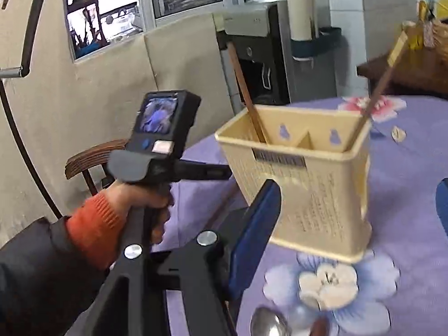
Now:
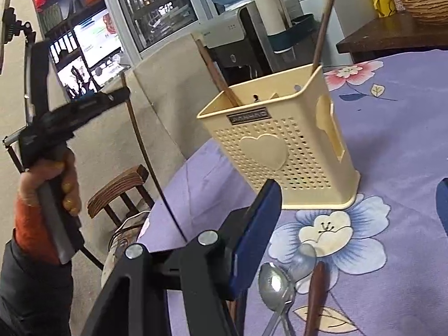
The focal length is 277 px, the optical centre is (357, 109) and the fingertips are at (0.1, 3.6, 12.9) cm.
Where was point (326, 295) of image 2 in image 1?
out of view
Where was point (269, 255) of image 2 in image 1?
[265, 294]
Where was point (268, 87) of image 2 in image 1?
[300, 123]
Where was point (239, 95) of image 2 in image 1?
[265, 122]
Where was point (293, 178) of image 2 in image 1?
[306, 221]
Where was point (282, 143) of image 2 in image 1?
[308, 192]
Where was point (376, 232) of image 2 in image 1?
[383, 296]
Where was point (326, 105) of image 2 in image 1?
[363, 165]
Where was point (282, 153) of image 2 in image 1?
[305, 200]
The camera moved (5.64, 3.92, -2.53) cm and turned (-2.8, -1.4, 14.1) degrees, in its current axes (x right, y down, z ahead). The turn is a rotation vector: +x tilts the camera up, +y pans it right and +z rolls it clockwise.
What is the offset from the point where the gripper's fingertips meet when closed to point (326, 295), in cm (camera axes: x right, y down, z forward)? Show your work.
Same point in image 1: out of view, so can't triangulate
Depth by eye ≈ 21.6 cm
Right of the camera ≈ -2.9 cm
Down from the camera ≈ 17.5 cm
From the fingertips = (right, down, depth) - fingertips = (-2.9, 17.5, 21.6) - (0.1, 3.6, 12.9) = (-3.0, 13.9, 8.7) cm
Between the fingers? no
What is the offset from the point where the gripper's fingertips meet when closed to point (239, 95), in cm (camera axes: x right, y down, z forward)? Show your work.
Same point in image 1: (265, 122)
Lens distortion: too large to triangulate
Depth by eye ≈ 32.9 cm
Right of the camera ≈ -15.0 cm
Down from the camera ≈ -1.8 cm
From the fingertips = (right, down, depth) - fingertips = (-15.0, -1.8, 32.9) - (0.1, 3.6, 12.9) = (-15.1, -5.4, 20.0) cm
Between the fingers? no
